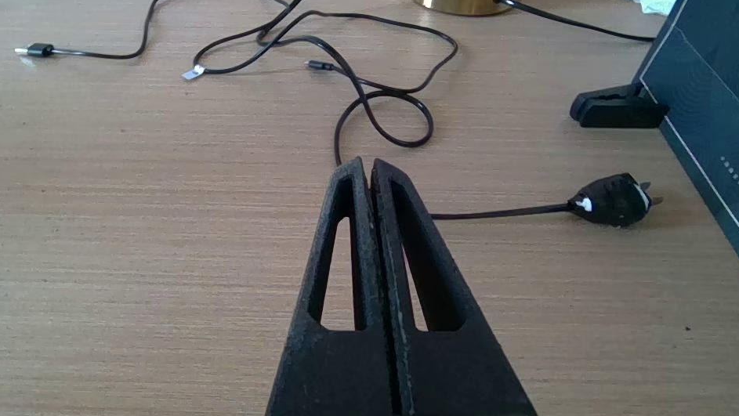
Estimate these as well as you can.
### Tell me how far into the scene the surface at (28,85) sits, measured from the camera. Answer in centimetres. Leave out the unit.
38.7

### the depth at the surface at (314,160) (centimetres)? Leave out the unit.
35.0

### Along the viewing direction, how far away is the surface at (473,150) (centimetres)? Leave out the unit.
37.1

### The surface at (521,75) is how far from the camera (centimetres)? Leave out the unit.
43.7

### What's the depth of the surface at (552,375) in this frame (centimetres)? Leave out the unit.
26.4

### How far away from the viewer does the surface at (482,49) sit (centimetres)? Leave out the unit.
46.0

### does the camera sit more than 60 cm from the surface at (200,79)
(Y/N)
N

